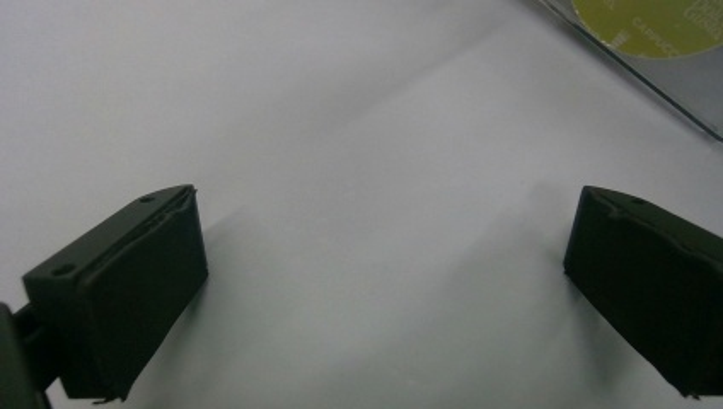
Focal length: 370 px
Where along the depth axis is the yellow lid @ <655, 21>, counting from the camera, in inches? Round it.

4

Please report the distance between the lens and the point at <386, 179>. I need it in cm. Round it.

11

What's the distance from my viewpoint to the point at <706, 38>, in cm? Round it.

10

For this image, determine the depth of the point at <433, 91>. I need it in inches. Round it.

5

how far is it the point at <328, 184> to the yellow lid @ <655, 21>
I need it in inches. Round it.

4

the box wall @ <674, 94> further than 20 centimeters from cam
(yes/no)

No

